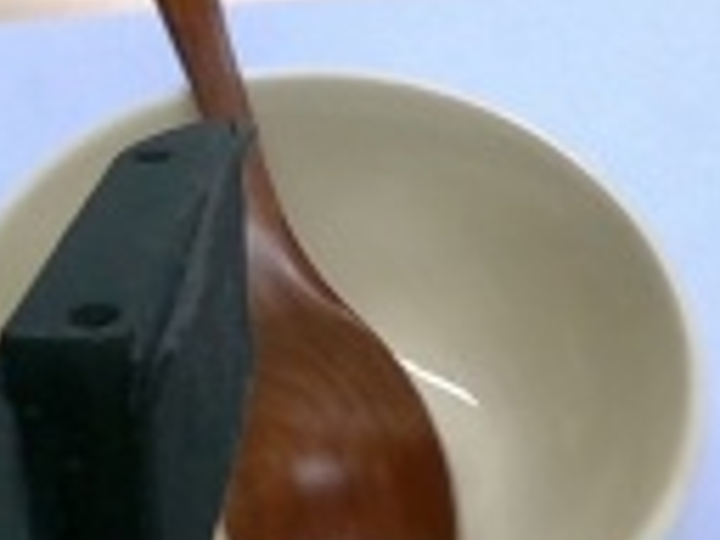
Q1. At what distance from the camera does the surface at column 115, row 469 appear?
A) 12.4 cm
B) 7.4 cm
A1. B) 7.4 cm

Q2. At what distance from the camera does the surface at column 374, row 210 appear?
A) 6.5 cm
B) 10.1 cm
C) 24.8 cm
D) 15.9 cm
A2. C) 24.8 cm

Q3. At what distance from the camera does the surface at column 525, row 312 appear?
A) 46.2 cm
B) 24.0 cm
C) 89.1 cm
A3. B) 24.0 cm

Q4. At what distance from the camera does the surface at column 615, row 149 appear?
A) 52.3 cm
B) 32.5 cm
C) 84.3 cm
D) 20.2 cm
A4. B) 32.5 cm

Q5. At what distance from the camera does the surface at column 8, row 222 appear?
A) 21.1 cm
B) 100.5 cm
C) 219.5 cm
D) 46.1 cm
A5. A) 21.1 cm

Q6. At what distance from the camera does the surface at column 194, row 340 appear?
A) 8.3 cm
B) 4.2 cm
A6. A) 8.3 cm

